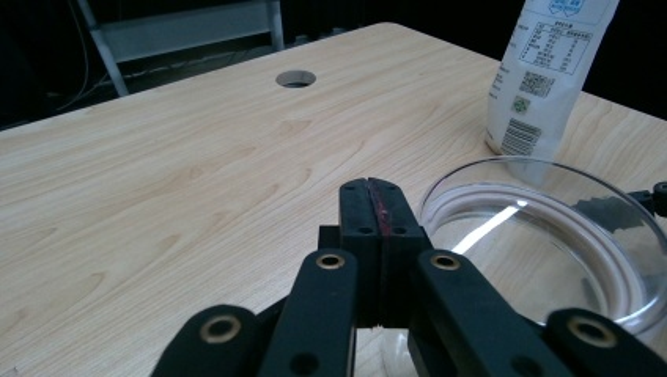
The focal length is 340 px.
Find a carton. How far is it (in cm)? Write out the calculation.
Pixel: (541, 71)
Endpoints: (503, 54), (580, 86)
Span in the image = sqrt((580 - 503)^2 + (86 - 54)^2) = 83 px
Real span ≈ 6.0 cm
Distance from the camera = focal length * real span / span in the image = 340 * 6.0 / 83 = 24.6 cm
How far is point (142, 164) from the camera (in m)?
0.300
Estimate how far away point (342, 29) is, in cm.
209.8
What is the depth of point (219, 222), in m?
0.253
